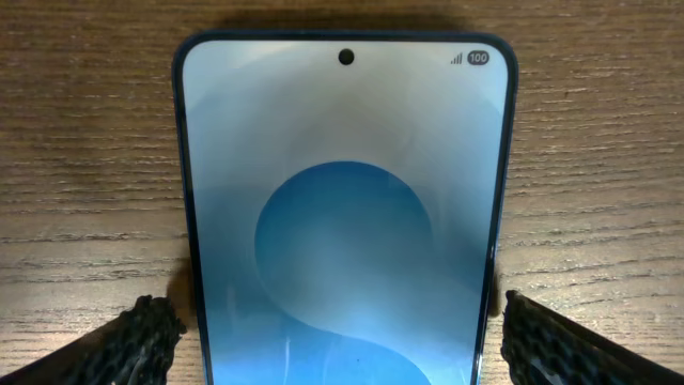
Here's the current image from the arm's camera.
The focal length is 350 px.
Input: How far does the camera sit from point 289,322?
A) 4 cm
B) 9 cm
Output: B
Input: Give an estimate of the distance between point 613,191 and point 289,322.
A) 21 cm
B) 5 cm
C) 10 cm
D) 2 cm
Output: C
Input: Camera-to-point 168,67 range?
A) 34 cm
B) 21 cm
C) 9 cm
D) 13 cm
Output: C
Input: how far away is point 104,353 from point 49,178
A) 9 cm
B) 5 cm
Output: B
